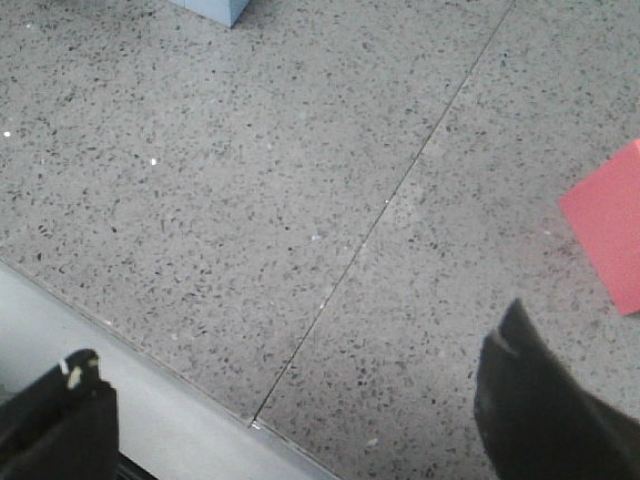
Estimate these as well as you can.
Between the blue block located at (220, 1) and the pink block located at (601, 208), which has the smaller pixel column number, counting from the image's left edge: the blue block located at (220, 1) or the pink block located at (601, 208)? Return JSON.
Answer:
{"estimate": "the blue block"}
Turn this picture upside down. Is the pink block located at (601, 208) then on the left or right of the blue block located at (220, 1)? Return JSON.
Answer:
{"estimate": "left"}
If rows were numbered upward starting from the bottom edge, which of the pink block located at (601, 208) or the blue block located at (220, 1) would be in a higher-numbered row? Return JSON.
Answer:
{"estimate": "the blue block"}
